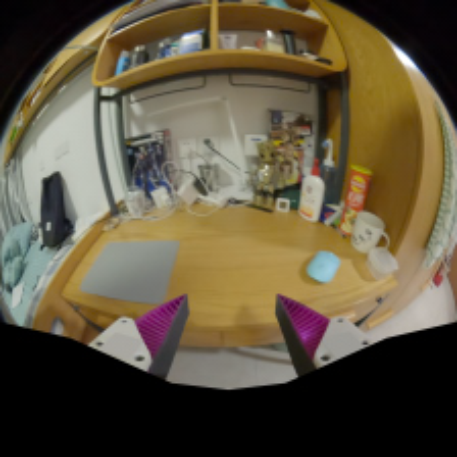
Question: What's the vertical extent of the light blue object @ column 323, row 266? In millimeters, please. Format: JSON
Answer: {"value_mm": 34}

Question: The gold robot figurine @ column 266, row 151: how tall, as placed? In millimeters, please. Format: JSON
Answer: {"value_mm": 209}

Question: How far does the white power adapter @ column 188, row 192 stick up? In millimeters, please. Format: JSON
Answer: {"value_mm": 93}

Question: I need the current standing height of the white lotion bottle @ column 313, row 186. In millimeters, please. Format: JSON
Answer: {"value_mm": 143}

